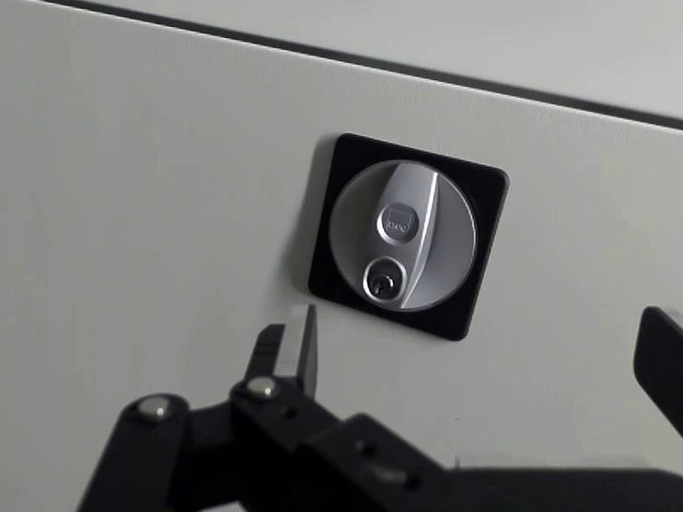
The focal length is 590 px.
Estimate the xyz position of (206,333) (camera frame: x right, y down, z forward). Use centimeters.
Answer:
(-7.8, 4.5, 34.4)

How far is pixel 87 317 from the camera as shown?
374 millimetres

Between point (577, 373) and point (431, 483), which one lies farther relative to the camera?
point (577, 373)

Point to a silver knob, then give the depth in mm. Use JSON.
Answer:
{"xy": [404, 235], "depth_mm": 279}

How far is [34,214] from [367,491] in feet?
1.18

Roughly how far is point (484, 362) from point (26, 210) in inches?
11.62

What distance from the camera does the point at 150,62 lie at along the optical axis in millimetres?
329

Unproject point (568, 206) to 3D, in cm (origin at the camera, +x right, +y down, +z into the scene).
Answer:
(10.3, -2.2, 26.3)

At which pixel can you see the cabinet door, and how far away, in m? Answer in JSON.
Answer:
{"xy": [75, 219], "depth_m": 0.365}

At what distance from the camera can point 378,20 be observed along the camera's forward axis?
0.30m

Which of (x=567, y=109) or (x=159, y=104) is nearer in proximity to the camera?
(x=567, y=109)

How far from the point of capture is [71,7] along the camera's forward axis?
346 millimetres

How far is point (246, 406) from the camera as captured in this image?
0.363 feet

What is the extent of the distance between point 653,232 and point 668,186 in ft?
0.07

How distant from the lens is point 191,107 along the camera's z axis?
324mm

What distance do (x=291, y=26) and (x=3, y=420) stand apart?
1.086ft

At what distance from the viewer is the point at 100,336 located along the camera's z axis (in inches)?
14.68

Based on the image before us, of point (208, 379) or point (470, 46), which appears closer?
point (470, 46)

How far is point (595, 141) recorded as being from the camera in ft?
0.84
